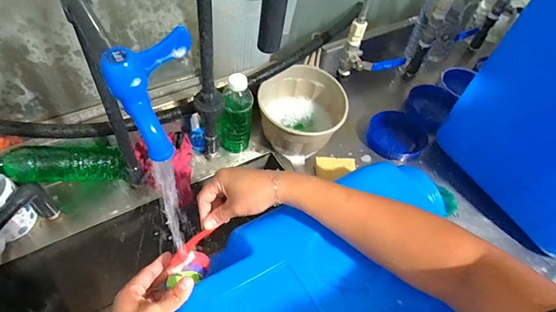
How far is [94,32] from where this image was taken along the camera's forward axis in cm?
32.0

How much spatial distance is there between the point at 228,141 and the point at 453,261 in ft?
1.491

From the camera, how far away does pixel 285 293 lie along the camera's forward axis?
37.2 cm

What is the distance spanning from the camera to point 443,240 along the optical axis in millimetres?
355

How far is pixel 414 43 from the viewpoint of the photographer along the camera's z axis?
0.862 m

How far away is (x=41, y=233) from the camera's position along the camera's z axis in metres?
0.591

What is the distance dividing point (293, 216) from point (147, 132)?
0.232m

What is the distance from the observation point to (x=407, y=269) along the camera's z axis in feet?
1.189

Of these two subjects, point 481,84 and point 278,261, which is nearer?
point 278,261

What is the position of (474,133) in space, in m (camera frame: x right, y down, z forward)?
(0.386, -0.043, 0.711)

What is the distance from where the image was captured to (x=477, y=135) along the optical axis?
2.326 ft

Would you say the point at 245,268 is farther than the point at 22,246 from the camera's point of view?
No

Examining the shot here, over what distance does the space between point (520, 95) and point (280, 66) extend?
1.347 ft

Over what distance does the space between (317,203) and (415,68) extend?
2.040ft

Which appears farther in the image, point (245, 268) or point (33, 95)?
point (33, 95)

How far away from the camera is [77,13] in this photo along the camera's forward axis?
33.3 cm

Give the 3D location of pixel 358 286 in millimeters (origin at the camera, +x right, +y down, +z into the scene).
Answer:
(88, 146, 388)

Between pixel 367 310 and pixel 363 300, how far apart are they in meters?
0.011

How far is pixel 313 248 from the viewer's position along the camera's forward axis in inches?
16.15

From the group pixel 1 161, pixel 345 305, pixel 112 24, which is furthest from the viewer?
pixel 112 24

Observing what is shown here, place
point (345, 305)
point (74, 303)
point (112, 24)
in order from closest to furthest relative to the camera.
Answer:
point (345, 305)
point (112, 24)
point (74, 303)

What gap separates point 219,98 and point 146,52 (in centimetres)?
33.6

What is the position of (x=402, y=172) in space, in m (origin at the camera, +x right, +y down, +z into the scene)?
(0.183, 0.025, 0.528)
